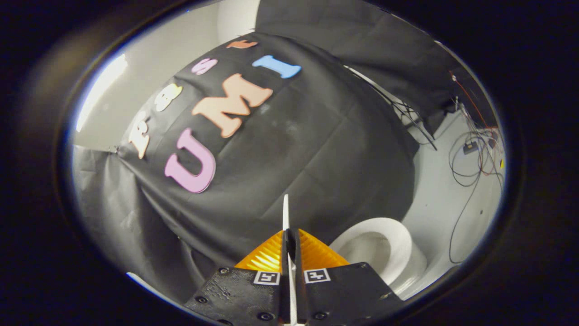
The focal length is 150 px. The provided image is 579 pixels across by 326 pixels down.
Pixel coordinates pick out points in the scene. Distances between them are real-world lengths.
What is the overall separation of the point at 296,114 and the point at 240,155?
32.4cm

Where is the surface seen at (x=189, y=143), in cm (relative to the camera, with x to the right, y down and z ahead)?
(-54.7, -13.5, 61.5)

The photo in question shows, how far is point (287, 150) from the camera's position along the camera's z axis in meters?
0.605

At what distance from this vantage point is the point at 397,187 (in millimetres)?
588

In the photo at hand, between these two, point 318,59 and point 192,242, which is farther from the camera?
point 318,59

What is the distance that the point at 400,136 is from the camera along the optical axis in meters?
0.622

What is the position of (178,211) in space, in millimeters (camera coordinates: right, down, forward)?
(-622, 280, 564)

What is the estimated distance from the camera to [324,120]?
24.01 inches

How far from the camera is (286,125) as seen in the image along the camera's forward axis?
61.1 cm

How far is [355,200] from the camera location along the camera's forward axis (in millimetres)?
587

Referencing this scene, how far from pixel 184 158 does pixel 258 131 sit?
44.4cm

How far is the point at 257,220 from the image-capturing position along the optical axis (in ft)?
1.943

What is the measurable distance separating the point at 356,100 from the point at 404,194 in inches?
24.10

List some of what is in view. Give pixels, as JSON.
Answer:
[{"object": "pale floor", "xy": [434, 199]}, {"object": "lid", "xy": [285, 213]}]

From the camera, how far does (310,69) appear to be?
62.9 centimetres

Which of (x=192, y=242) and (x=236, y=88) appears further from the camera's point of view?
(x=236, y=88)

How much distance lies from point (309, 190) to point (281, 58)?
0.880 meters
